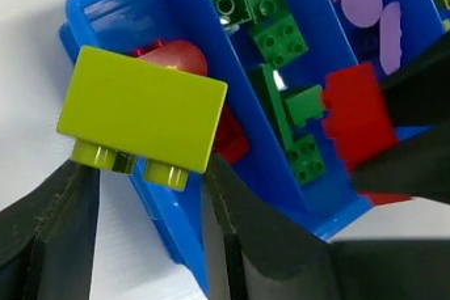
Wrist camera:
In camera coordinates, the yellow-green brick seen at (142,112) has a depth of 10.4 centimetres.
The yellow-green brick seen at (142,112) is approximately 3.1 centimetres in width.
